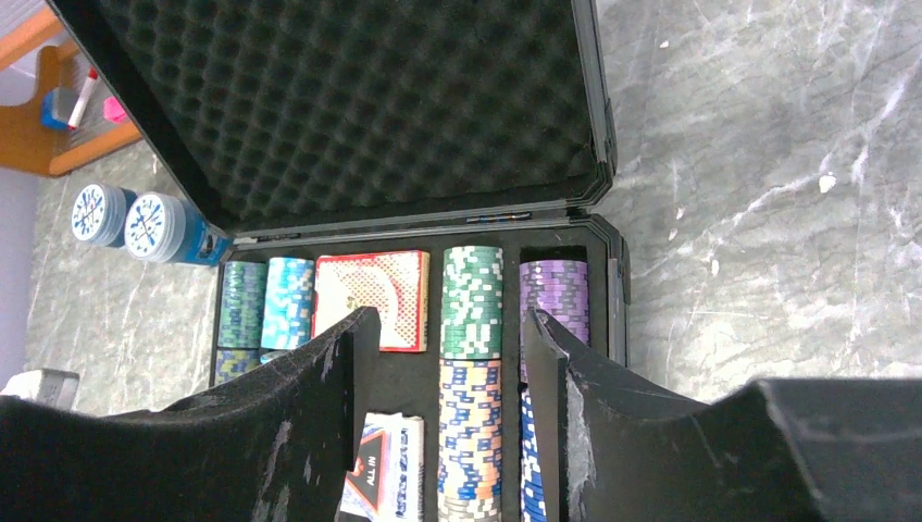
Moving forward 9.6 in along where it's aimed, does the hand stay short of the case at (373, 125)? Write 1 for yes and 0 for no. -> 0
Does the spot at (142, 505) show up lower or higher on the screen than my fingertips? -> lower
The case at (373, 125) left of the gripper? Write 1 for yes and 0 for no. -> 1
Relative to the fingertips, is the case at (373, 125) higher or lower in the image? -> higher
